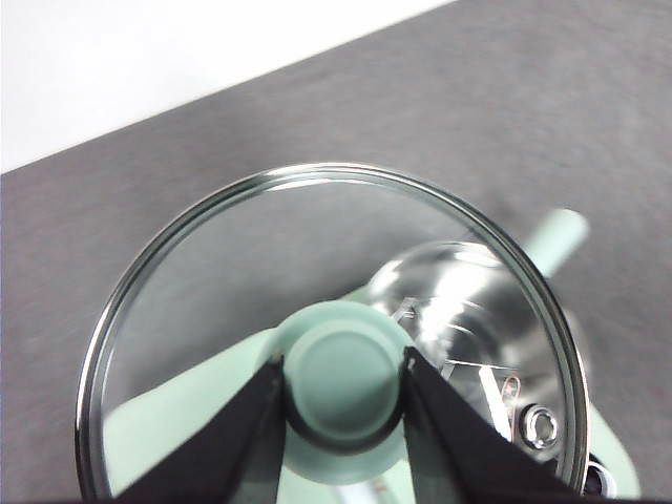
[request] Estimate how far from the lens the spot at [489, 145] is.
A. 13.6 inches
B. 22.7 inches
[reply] B
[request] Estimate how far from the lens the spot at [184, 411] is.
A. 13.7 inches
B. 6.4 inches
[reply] A
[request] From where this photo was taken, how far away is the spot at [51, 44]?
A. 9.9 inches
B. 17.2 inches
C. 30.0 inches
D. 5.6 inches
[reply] B
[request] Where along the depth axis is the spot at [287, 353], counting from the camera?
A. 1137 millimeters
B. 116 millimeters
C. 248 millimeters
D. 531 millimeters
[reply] B
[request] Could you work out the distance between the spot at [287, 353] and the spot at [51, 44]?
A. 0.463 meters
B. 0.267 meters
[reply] A
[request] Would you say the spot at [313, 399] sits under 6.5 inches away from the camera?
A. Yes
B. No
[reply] A
